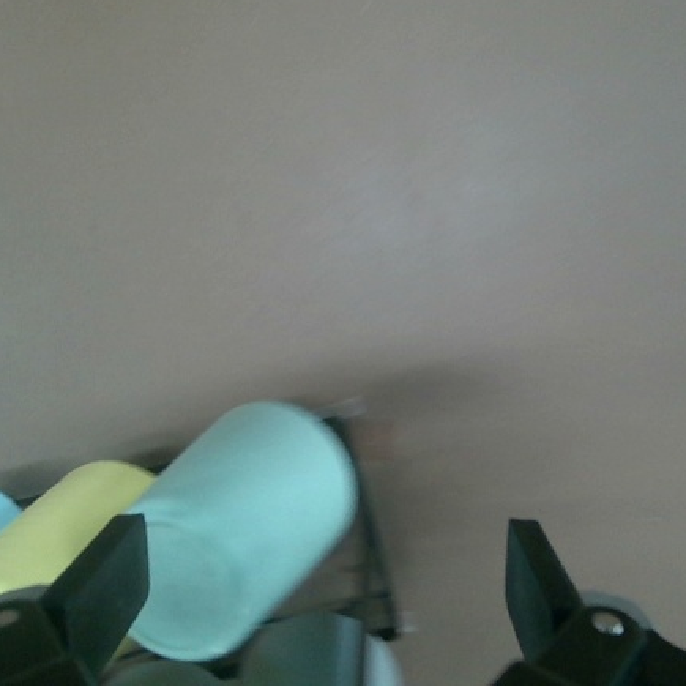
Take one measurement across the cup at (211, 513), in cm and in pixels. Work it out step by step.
Physical span ≈ 6.3 cm
Edge pixels: (167, 470), (291, 591)
Apparent span = √((291 − 167)² + (591 − 470)²) = 173 px
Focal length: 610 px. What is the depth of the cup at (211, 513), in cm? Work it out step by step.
Depth = focal length × physical span / apparent span = 610 × 6.3 / 173 = 22.2 cm
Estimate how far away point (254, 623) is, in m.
0.201
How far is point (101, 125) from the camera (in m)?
0.352
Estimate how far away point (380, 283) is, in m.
0.355
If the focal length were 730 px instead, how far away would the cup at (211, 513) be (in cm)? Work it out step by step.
Depth = focal length × physical span / apparent span = 730 × 6.3 / 173 = 26.6 cm
